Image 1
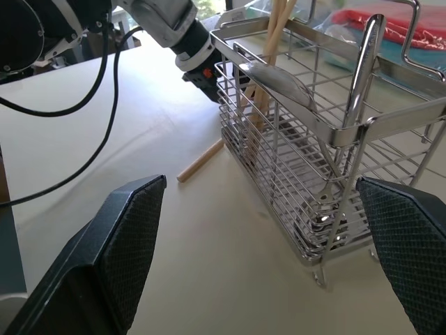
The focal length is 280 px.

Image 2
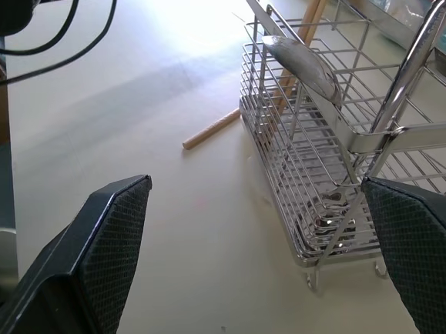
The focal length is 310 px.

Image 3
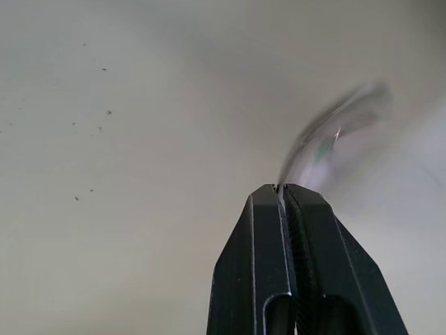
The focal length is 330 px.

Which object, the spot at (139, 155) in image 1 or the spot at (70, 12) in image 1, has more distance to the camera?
the spot at (139, 155) in image 1
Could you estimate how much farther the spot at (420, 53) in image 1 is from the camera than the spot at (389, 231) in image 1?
roughly 31.8cm
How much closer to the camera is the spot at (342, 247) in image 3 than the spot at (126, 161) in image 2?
25.1cm
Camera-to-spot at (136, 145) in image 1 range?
roughly 39.1cm
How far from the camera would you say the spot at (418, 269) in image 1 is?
roughly 6.8cm
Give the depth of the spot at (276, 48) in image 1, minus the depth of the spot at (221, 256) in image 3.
22.4cm
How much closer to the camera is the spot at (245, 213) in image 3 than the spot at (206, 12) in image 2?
51.1cm
